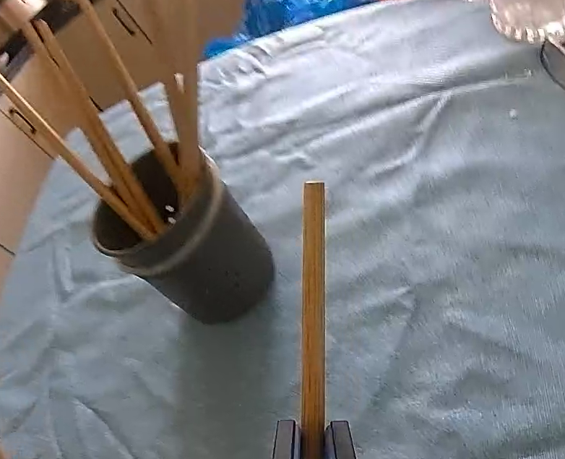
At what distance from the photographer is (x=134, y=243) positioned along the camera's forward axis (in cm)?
27.2

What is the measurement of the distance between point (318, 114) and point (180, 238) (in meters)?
0.21

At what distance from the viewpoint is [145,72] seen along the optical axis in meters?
1.52

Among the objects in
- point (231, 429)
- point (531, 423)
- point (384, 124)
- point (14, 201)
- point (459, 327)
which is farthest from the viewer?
point (14, 201)

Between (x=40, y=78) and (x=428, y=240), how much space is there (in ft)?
5.07

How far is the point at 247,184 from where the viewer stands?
0.37 metres

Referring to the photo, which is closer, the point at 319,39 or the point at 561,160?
the point at 561,160

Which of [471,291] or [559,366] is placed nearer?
[559,366]

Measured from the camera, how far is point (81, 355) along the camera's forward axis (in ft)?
1.11

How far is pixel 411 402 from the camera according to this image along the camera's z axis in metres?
0.21

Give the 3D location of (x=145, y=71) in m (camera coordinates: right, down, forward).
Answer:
(-0.499, -0.596, 1.519)

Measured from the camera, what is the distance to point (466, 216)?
267mm

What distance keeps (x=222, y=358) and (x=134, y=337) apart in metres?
0.09

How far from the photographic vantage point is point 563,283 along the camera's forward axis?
21.4cm

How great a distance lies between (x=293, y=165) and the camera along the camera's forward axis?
0.36m

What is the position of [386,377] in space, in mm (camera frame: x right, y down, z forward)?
(57, 80, 228)

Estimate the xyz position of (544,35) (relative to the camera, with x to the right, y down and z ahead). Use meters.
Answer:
(0.238, -0.198, 0.339)

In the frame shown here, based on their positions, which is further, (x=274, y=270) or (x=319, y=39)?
(x=319, y=39)

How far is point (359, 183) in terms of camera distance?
0.32m

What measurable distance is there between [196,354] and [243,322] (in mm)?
40

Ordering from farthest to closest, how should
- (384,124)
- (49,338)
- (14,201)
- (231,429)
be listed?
(14,201) → (49,338) → (384,124) → (231,429)

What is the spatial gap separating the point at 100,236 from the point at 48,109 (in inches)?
55.20

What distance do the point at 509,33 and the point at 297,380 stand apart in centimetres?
37.1
